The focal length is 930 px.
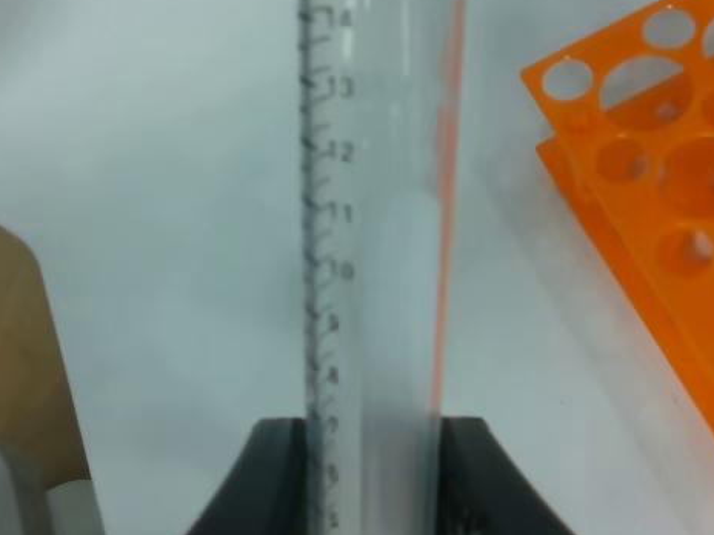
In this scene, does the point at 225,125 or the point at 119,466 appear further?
the point at 225,125

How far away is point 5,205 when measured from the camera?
44.2cm

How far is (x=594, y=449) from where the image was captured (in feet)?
1.065

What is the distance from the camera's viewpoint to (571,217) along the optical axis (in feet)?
1.181

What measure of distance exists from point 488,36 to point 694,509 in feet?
1.066

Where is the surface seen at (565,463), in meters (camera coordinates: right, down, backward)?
(0.071, 0.067, -0.325)

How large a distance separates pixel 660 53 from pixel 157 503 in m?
0.246

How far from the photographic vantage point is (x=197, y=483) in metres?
0.361

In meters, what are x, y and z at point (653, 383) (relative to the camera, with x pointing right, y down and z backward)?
(0.102, 0.040, -0.328)

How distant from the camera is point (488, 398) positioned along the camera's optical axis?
0.342 meters

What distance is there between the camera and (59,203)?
0.434 metres

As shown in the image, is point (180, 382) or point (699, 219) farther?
point (180, 382)

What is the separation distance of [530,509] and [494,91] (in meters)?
0.321

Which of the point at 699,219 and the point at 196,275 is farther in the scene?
the point at 196,275

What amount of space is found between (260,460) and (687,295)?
0.720 feet

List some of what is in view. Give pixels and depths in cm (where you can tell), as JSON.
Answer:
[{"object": "rack", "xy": [710, 217], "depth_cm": 29.9}, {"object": "tube", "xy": [377, 232]}]

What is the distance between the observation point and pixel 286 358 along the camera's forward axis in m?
0.370

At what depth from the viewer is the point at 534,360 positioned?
34.2 centimetres
